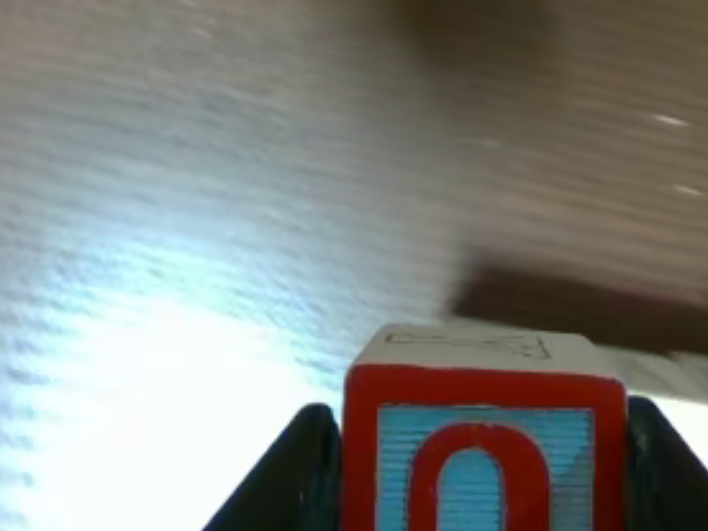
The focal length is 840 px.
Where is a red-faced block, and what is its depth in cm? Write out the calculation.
Pixel: (486, 404)
Endpoints: (345, 479), (622, 479)
Size in the image = 622 - 345 = 277 px
Physical size ≈ 2.7 cm
Depth = focal length · physical size / size in the image = 840 · 2.7 / 277 = 8.2 cm
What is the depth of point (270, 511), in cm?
6.9
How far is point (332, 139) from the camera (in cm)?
19.1
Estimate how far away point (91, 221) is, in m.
0.186
